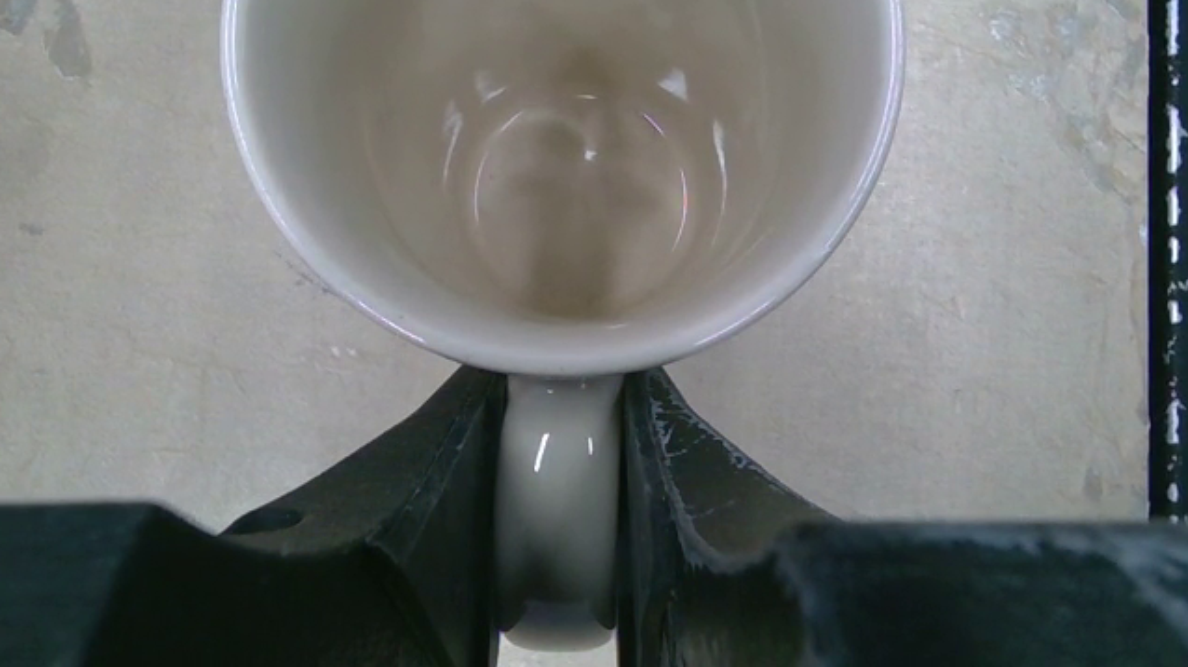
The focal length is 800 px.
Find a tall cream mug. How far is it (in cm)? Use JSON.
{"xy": [561, 0], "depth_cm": 15.1}
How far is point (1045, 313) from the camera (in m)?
0.261
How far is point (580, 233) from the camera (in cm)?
17.1
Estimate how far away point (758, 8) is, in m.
0.132
